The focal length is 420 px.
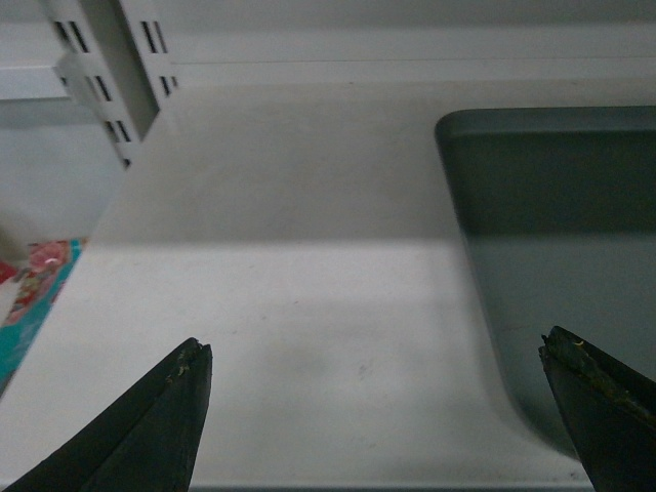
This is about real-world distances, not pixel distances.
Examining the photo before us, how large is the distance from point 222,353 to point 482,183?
7.98 inches

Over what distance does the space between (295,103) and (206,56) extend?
96mm

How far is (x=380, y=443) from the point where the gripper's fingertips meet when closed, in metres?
0.100

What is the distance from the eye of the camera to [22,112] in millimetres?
421

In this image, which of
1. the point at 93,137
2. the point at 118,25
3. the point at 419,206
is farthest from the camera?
the point at 93,137

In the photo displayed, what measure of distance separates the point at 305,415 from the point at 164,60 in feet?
1.169

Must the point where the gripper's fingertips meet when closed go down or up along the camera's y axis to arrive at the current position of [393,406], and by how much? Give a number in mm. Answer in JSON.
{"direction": "down", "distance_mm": 48}

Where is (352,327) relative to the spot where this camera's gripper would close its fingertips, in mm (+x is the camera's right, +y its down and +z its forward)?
(0, 16, 118)

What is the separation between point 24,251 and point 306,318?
0.541 metres

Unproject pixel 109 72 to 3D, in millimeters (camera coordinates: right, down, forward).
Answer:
(-220, -177, 400)

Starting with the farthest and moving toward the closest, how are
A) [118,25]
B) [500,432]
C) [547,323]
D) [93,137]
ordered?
[93,137]
[118,25]
[547,323]
[500,432]

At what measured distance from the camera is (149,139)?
0.347 meters

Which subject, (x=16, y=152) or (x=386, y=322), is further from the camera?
(x=16, y=152)

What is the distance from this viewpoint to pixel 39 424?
0.622 feet

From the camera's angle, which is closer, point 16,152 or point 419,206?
point 419,206

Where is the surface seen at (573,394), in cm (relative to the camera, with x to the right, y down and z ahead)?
(5.1, 3.0, 8.9)

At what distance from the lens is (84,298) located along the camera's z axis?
0.775 ft

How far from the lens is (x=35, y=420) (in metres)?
0.191

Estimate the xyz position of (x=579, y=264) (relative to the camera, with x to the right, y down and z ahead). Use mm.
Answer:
(141, 6, 238)

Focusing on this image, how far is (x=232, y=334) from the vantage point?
21.8cm

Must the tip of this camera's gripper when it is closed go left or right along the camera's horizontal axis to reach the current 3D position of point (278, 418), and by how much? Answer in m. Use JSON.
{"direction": "left", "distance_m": 0.035}

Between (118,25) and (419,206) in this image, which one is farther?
(118,25)

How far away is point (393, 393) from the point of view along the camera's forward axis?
0.636 ft

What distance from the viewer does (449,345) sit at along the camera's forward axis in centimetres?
20.9

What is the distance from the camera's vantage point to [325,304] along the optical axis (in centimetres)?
22.9

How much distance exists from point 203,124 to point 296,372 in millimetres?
249

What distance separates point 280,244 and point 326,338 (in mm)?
74
